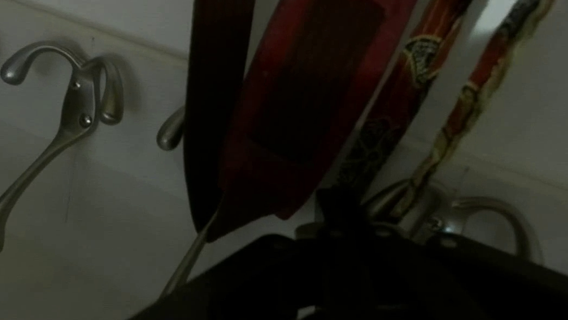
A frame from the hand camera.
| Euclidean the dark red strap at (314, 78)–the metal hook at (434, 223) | 7.8 cm |
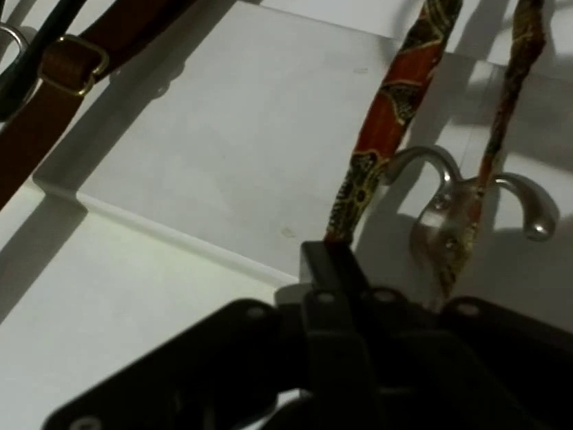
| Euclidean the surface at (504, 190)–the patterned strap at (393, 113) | 7.9 cm |
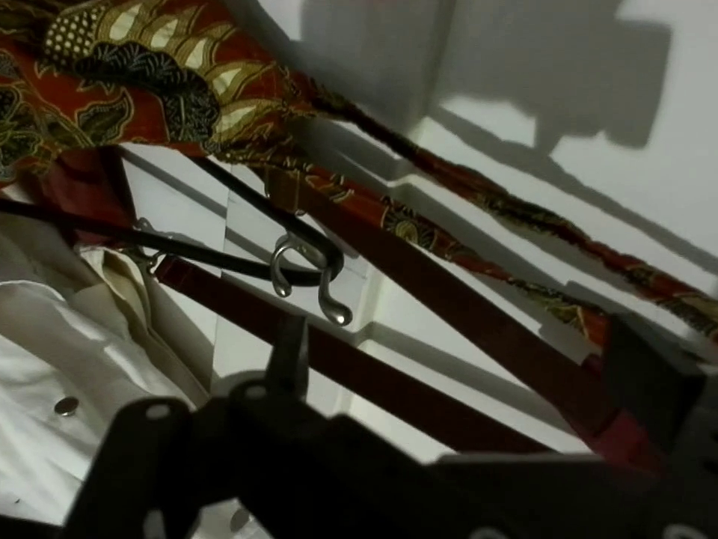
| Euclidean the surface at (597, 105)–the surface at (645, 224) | 5.8 cm |
